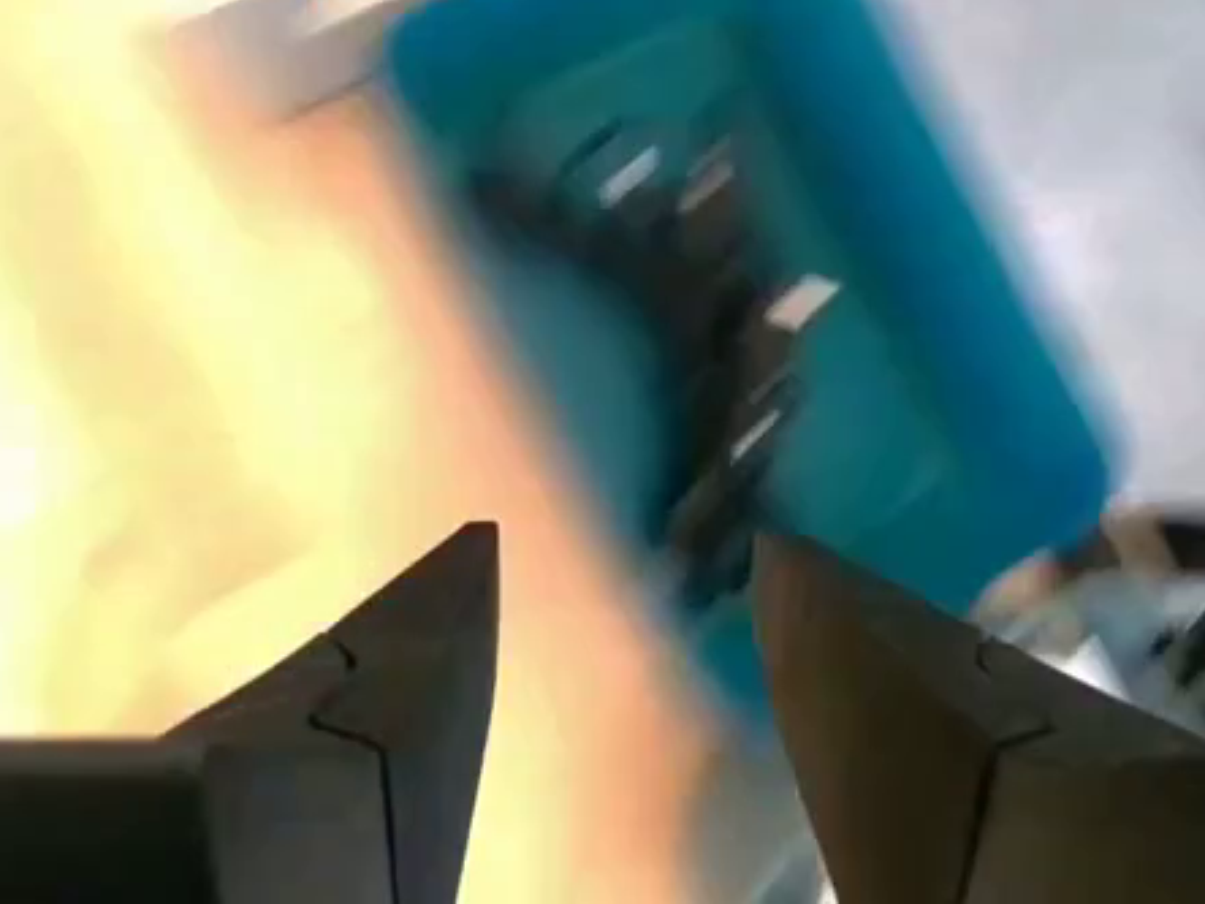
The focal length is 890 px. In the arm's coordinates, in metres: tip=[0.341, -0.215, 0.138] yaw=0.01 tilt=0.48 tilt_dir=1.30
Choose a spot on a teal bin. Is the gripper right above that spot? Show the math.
Teal bin: pixel (910, 253)
Going straight down, the gripper lands at: (514, 527)
Offset right in the image: about 0.108 m
Offset up in the image: about 0.077 m
Image right, in the arm's axes = (cos(yaw), sin(yaw)) = (cos(0.01), sin(0.01)) = (1.000, 0.010)
Image up, in the arm's axes = (-sin(yaw), cos(yaw)) = (-0.010, 1.000)
Move = offset right * image right + offset up * image up = 0.108 * (1.000, 0.010) + 0.077 * (-0.010, 1.000) = (0.107, 0.078) m
Target = tip + move = (0.341, -0.215) + (0.107, 0.078) = (0.448, -0.137) m
Length of the move = sqrt(0.107^2 + 0.078^2) = 0.132 m
Lined up (within 0.02 m)? 0.132 >= 0.02, so no
